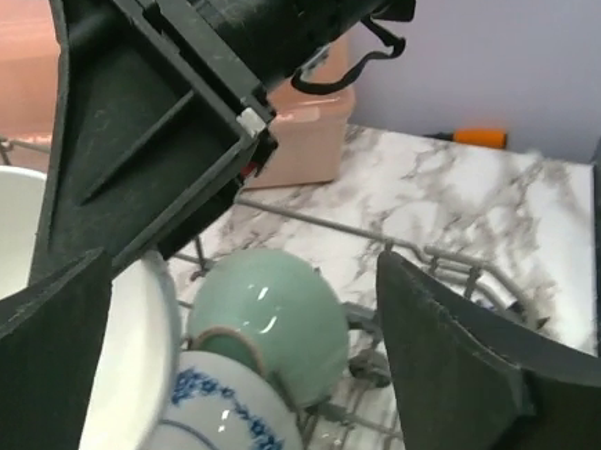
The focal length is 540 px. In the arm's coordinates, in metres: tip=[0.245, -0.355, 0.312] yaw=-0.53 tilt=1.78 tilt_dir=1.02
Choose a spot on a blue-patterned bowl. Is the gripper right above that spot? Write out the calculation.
Blue-patterned bowl: at (221, 438)
Spot straight below the gripper: below the picture
Gap right in the picture ≈ -0.029 m
Gap up in the picture ≈ 0.040 m
Picture right, in the arm's axes = (cos(yaw), sin(yaw)) = (cos(-0.53), sin(-0.53)) = (0.863, -0.506)
Picture up, in the arm's axes = (-sin(yaw), cos(yaw)) = (0.506, 0.863)
Move = gap right × picture right + gap up × picture up = -0.029 × (0.863, -0.506) + 0.040 × (0.506, 0.863) = (-0.005, 0.049) m
Target = tip + move = (0.245, -0.355) + (-0.005, 0.049) = (0.240, -0.306) m
Length of the move = √((-0.005)² + 0.049²) = 0.049 m
Lined up (within 0.02 m)? 0.049 ≥ 0.02, so no
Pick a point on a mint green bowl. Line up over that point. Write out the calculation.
Mint green bowl: at (270, 320)
Spot straight below the gripper: below the picture
Gap right in the picture ≈ -0.003 m
Gap up in the picture ≈ 0.112 m
Picture right, in the arm's axes = (cos(yaw), sin(yaw)) = (cos(-0.53), sin(-0.53)) = (0.863, -0.506)
Picture up, in the arm's axes = (-sin(yaw), cos(yaw)) = (0.506, 0.863)
Move = gap right × picture right + gap up × picture up = -0.003 × (0.863, -0.506) + 0.112 × (0.506, 0.863) = (0.054, 0.098) m
Target = tip + move = (0.245, -0.355) + (0.054, 0.098) = (0.299, -0.257) m
Length of the move = √(0.054² + 0.098²) = 0.112 m
Lined up before the move (within 0.02 m)? 0.112 ≥ 0.02, so no
